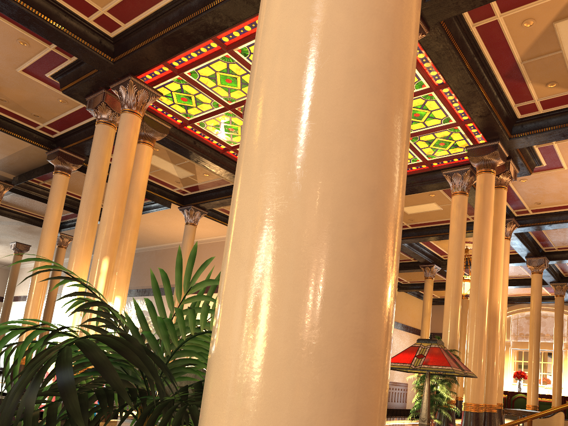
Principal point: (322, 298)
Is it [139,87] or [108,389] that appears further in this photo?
[139,87]

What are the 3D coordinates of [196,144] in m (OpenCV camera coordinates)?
(-2.91, -3.53, 11.02)

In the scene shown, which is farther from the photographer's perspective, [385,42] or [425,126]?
[425,126]

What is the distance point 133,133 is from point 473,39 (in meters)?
5.74

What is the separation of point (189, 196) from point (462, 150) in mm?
8244

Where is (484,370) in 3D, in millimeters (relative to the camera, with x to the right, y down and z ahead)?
(2987, 1303, 8807)

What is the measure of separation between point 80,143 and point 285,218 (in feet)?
40.2

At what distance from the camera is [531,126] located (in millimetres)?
8944

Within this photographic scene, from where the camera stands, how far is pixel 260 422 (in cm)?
76

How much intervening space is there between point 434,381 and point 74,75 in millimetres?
8692

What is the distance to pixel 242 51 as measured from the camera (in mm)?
7835

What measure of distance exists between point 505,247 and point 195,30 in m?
9.57

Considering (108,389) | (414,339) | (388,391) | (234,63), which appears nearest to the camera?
(388,391)

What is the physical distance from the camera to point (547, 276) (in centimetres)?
1889

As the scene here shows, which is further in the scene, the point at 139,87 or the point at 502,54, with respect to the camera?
the point at 139,87

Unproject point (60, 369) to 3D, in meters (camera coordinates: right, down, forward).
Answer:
(-0.49, 0.13, 0.91)

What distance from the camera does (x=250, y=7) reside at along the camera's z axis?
21.3ft

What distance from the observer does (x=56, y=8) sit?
23.6 ft

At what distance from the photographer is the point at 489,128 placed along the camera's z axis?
8.85m

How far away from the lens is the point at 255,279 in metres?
0.81

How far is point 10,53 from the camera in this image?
335 inches

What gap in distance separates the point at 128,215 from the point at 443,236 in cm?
959

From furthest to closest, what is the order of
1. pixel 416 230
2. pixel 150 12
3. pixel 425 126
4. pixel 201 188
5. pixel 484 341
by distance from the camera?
pixel 416 230
pixel 201 188
pixel 425 126
pixel 484 341
pixel 150 12
